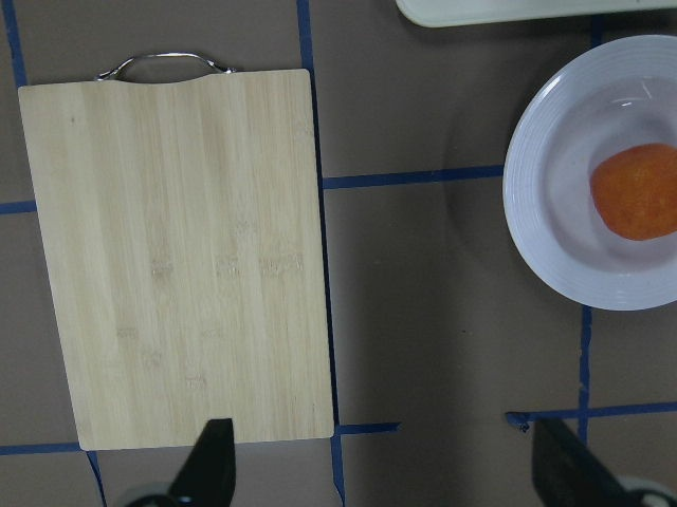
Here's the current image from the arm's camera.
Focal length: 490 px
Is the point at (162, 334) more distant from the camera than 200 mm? yes
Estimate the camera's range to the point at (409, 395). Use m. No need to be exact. Seen from the camera, the point at (409, 395) lies at a depth of 0.47 m.
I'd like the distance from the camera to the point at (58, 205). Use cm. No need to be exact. Measured from the camera, the point at (58, 205) is 42 cm away.
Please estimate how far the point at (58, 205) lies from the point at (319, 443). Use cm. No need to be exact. A string stretched from the point at (58, 205) to the point at (319, 443) would measure 32 cm.
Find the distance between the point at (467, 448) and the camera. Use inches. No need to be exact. The camera sees the point at (467, 448) at a depth of 19 in.
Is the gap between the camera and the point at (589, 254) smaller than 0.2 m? no
